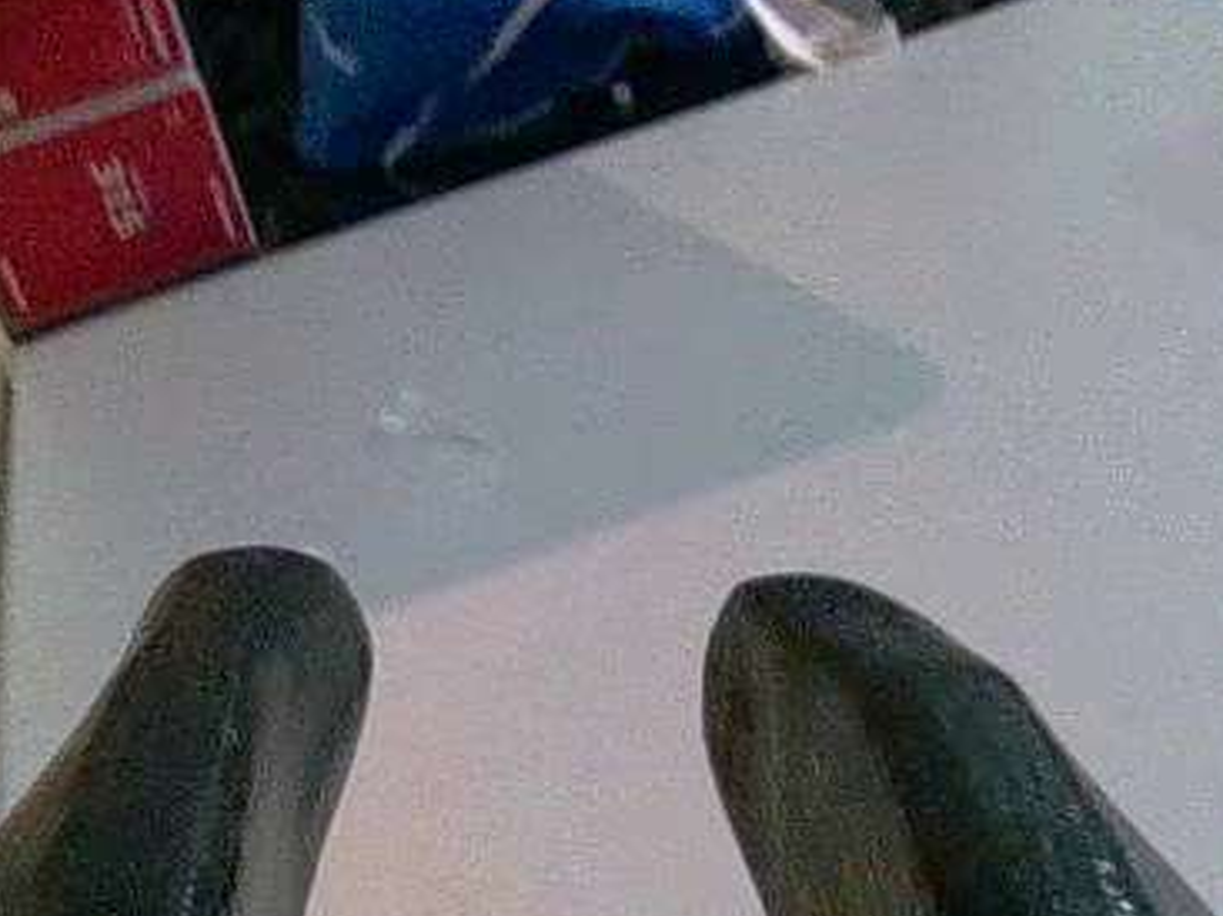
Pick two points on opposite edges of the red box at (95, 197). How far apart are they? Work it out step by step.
True size ≈ 9.9 cm
Opposite edges: (66, 115), (130, 294)
Size in the image = √((130 - 66)² + (294 - 115)²) = 190 px
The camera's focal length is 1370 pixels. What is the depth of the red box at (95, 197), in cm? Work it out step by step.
Depth = focal length × true size / size in the image = 1370 × 9.9 / 190 = 71.4 cm
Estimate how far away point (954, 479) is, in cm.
37.2
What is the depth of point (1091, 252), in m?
0.467
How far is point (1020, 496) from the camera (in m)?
0.358
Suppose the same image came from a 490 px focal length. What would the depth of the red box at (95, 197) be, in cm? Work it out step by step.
Depth = focal length × true size / size in the image = 490 × 9.9 / 190 = 25.5 cm
